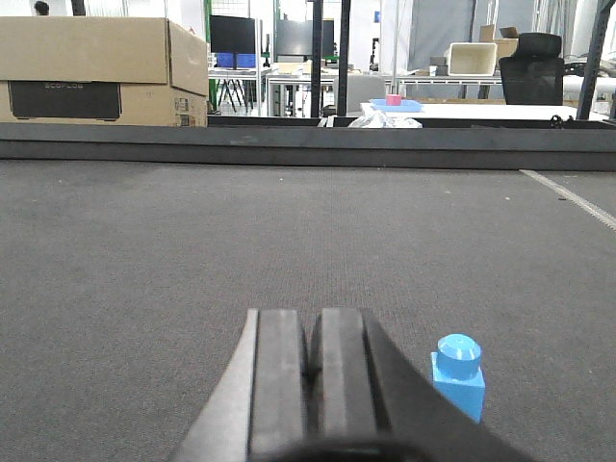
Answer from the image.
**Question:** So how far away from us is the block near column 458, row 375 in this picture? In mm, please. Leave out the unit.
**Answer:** 303

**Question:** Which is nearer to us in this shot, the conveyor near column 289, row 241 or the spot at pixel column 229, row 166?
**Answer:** conveyor near column 289, row 241

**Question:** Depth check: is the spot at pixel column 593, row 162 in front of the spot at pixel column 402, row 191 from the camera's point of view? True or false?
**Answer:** false

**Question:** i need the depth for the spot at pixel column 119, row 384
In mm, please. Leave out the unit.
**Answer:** 363

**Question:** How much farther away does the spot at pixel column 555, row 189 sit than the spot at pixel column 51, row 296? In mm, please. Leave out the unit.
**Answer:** 336

